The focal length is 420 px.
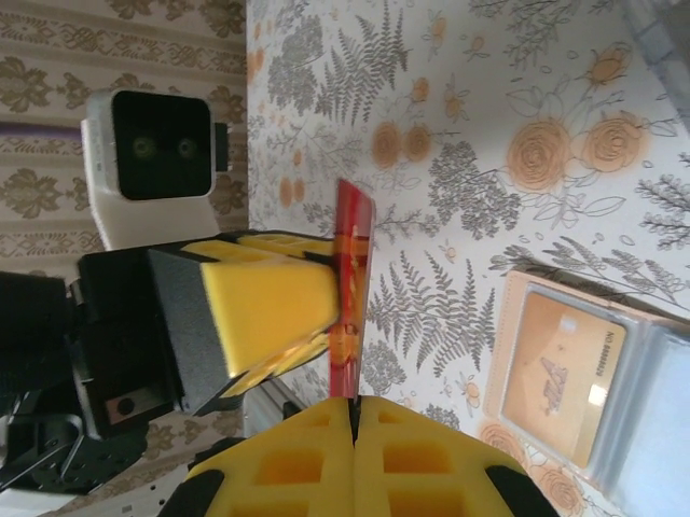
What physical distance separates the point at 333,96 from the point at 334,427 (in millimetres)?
403

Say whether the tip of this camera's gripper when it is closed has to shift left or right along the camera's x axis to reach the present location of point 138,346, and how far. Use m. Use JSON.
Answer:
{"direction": "left", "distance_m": 0.078}

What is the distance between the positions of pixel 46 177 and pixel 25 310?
49.3 centimetres

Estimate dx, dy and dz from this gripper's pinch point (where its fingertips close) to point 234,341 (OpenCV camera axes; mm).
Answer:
(-33, -12, 26)

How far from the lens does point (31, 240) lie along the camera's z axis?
57.8 cm

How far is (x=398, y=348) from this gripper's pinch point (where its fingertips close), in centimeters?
28.4

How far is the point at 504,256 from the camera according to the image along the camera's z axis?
0.269 meters

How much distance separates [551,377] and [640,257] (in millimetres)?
81

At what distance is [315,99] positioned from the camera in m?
0.462

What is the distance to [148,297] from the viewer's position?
15.7cm

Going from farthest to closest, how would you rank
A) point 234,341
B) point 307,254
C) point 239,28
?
point 239,28, point 307,254, point 234,341

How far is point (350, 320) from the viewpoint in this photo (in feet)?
0.382

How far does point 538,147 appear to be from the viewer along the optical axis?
24.2 cm

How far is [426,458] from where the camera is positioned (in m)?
0.071

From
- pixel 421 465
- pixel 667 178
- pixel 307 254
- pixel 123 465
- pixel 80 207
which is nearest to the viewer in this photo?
pixel 421 465

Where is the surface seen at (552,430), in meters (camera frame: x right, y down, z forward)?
(0.117, 0.099, 0.239)

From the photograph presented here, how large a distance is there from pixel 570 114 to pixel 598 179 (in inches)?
1.54

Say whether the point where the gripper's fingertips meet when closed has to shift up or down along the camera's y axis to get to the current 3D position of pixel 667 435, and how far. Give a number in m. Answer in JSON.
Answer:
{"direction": "down", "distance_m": 0.045}

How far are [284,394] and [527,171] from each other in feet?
1.550

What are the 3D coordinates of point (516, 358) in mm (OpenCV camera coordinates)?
(103, 61, 256)

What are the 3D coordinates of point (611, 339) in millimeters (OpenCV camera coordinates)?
(131, 41, 207)

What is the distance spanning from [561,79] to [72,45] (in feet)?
2.067

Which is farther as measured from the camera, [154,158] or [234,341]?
[154,158]

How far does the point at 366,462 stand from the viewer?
64 millimetres

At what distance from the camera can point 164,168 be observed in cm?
17.1

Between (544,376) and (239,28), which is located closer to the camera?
(544,376)

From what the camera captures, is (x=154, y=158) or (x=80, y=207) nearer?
(x=154, y=158)
